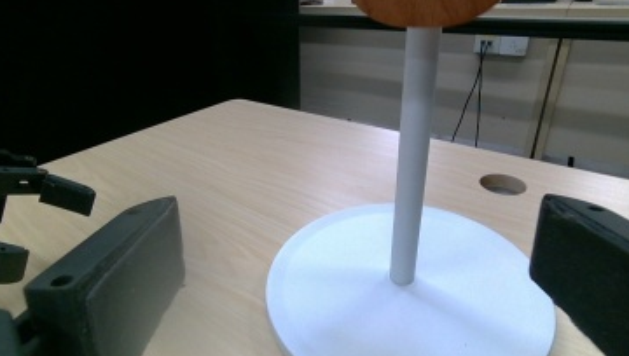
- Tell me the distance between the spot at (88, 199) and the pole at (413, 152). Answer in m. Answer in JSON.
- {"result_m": 0.27}
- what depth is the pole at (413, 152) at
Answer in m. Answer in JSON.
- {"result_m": 0.24}
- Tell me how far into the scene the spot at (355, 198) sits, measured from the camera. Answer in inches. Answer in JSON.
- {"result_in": 17}
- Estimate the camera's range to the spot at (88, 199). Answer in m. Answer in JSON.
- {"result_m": 0.32}
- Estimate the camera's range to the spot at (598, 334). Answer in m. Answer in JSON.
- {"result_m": 0.08}
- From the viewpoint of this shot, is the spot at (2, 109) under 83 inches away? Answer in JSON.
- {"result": true}
